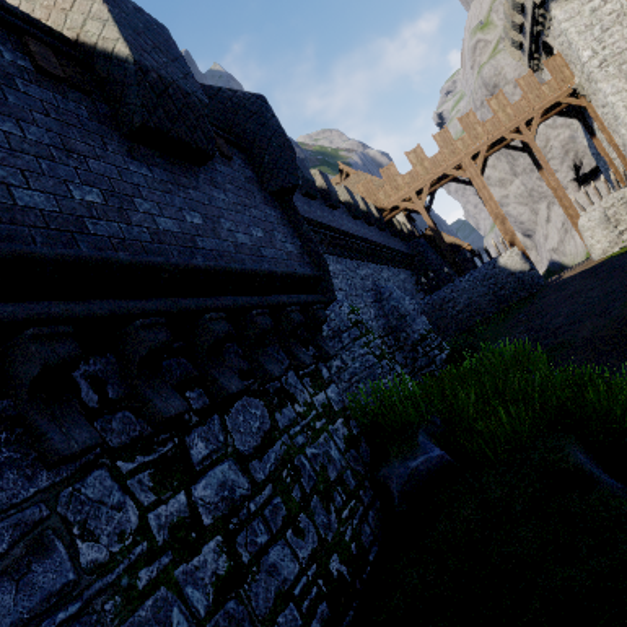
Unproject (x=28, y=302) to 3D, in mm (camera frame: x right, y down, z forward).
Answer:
(-1831, -76, 3633)

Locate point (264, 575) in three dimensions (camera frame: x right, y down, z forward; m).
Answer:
(-0.40, 2.28, 4.62)

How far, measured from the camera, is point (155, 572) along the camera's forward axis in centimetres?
376

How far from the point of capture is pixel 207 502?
4.52 metres

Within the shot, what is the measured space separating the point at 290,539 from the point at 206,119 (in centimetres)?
494

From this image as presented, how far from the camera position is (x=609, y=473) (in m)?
5.74

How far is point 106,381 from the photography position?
4.31 metres

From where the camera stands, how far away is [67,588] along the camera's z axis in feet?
10.6

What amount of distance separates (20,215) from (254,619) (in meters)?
3.50

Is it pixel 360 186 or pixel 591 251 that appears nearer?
pixel 591 251

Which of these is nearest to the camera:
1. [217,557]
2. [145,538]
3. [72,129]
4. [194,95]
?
[145,538]

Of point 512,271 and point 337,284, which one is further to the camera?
point 512,271

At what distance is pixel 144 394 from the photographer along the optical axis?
4.43 metres

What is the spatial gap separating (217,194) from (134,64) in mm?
1772

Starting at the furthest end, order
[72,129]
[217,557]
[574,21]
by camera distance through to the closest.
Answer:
1. [574,21]
2. [72,129]
3. [217,557]

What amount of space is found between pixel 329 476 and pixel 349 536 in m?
0.73

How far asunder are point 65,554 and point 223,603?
1.36 m

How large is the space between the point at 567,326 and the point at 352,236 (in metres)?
11.7

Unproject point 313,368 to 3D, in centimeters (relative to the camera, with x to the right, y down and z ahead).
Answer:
(4, 82, 777)

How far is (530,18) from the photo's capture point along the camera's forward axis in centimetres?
3063

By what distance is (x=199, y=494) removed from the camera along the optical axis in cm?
450

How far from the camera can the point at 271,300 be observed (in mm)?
6679

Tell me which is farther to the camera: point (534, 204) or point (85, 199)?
point (534, 204)
